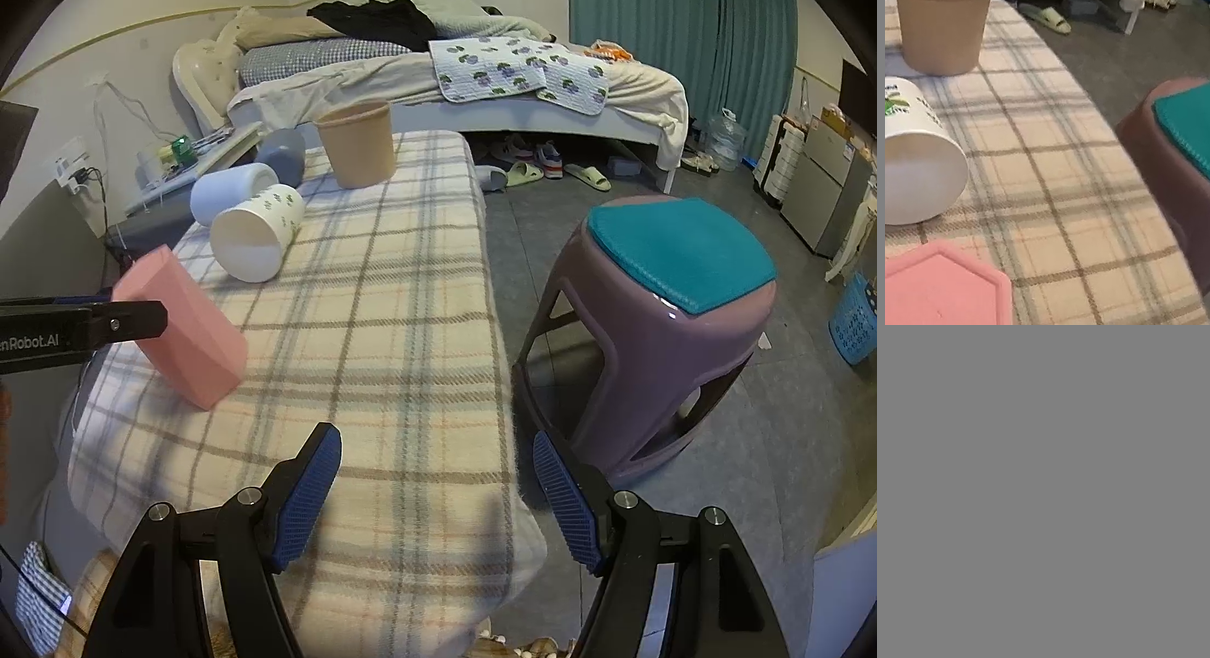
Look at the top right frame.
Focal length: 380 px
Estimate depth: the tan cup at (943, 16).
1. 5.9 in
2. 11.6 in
2
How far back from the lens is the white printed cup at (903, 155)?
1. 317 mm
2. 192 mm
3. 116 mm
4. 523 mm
2
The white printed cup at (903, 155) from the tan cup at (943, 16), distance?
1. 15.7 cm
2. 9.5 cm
1
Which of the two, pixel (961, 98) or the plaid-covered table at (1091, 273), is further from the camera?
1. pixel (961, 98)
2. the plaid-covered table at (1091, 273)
1
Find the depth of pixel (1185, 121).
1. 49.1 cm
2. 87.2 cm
1
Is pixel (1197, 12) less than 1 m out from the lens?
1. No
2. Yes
1
